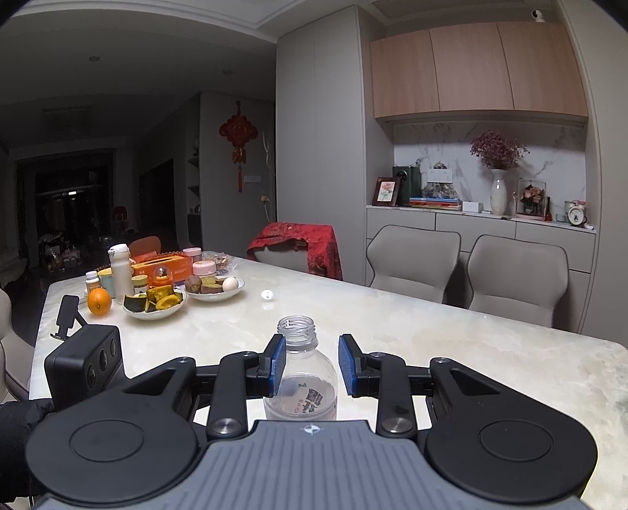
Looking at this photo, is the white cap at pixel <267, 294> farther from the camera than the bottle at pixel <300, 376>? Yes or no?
yes
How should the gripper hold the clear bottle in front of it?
Close the jaws gently around it and keep it upright, so the thin plastic isn't crushed.
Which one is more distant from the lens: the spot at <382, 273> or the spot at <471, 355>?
Farther: the spot at <382, 273>
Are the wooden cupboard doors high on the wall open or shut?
They are shut.
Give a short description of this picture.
A gripper with blue-tipped jaws is in front of a clear bottle on a pale marble table, with fruit and jars to the left and grey chairs and a cabinet behind.
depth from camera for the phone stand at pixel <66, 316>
The camera is 1.4 feet from the phone stand at pixel <66, 316>.
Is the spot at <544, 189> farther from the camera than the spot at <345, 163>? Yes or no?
no
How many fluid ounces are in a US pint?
A US pint holds 16 US fluid ounces.
